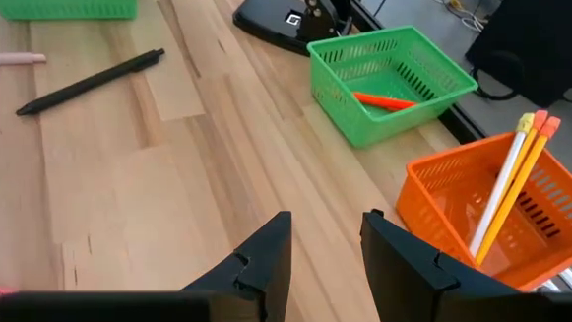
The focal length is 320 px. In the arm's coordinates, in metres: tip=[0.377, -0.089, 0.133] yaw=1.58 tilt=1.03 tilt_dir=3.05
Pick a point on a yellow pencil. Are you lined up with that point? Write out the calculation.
Yellow pencil: pixel (550, 127)
Going straight down, the gripper lands at: (280, 321)
Error right in the picture: about 0.235 m
Error up in the picture: about 0.156 m
Picture right, in the arm's axes = (cos(yaw), sin(yaw)) = (cos(1.58), sin(1.58)) = (-0.009, 1.000)
Picture up, in the arm's axes = (-sin(yaw), cos(yaw)) = (-1.000, -0.009)
Move = error right * picture right + error up * picture up = 0.235 * (-0.009, 1.000) + 0.156 * (-1.000, -0.009) = (-0.158, 0.234) m
New position = tip + move = (0.377, -0.089) + (-0.158, 0.234) = (0.219, 0.145) m
Length of the move = sqrt((-0.158)^2 + 0.234^2) = 0.282 m
Lined up (within 0.02 m)? 0.282 >= 0.02, so no
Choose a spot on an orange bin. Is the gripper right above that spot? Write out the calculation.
Orange bin: pixel (559, 225)
Going straight down, the gripper lands at: (280, 321)
Error right in the picture: about 0.248 m
Error up in the picture: about 0.084 m
Picture right, in the arm's axes = (cos(yaw), sin(yaw)) = (cos(1.58), sin(1.58)) = (-0.009, 1.000)
Picture up, in the arm's axes = (-sin(yaw), cos(yaw)) = (-1.000, -0.009)
Move = error right * picture right + error up * picture up = 0.248 * (-0.009, 1.000) + 0.084 * (-1.000, -0.009) = (-0.086, 0.247) m
New position = tip + move = (0.377, -0.089) + (-0.086, 0.247) = (0.291, 0.158) m
Length of the move = sqrt((-0.086)^2 + 0.247^2) = 0.262 m
Lined up (within 0.02 m)? 0.262 >= 0.02, so no
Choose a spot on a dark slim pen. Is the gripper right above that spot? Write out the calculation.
Dark slim pen: pixel (137, 64)
Going straight down, the gripper lands at: (280, 321)
Error right in the picture: about -0.159 m
Error up in the picture: about 0.232 m
Picture right, in the arm's axes = (cos(yaw), sin(yaw)) = (cos(1.58), sin(1.58)) = (-0.009, 1.000)
Picture up, in the arm's axes = (-sin(yaw), cos(yaw)) = (-1.000, -0.009)
Move = error right * picture right + error up * picture up = -0.159 * (-0.009, 1.000) + 0.232 * (-1.000, -0.009) = (-0.231, -0.161) m
New position = tip + move = (0.377, -0.089) + (-0.231, -0.161) = (0.146, -0.250) m
Length of the move = sqrt((-0.231)^2 + (-0.161)^2) = 0.282 m
Lined up (within 0.02 m)? 0.282 >= 0.02, so no
